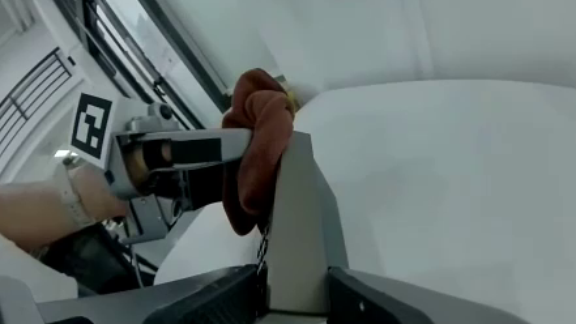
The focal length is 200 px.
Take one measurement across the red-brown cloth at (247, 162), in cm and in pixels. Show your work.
True size ≈ 15.2 cm
Endpoints: (231, 224), (270, 76)
Apparent size = √((270 − 231)² + (224 − 76)²) = 153 px
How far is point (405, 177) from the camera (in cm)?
21.9
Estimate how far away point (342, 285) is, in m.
0.078
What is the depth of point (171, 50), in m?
1.169
